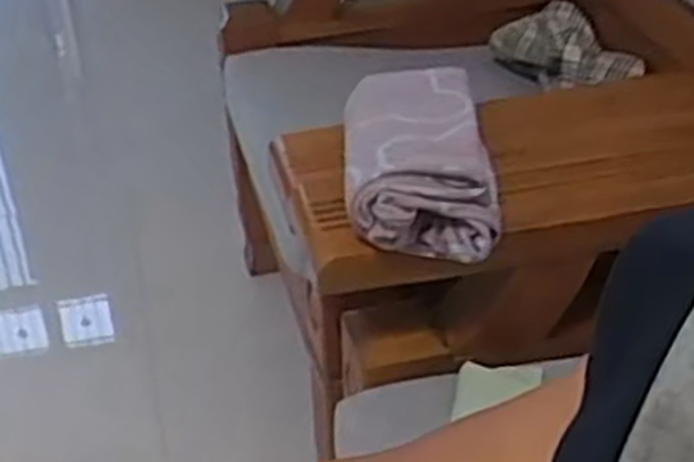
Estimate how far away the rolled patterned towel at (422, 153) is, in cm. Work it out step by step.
Endpoints: (422, 69), (423, 257)
Real span ~ 15.1 cm
Apparent span = sqrt((423 - 422)**2 + (257 - 69)**2) = 188 px
Focal length ~ 1040 px
Depth = focal length * real span / apparent span = 1040 * 15.1 / 188 = 83.5 cm
